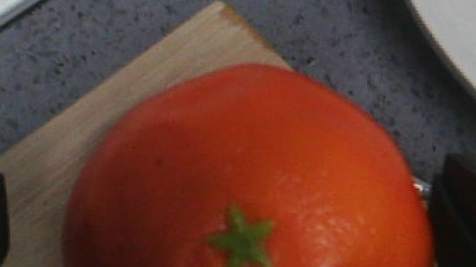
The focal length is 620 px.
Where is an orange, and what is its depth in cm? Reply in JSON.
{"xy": [248, 244], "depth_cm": 9.8}
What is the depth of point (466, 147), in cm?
18.1
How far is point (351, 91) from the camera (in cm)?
18.5
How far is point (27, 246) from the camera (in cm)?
14.6
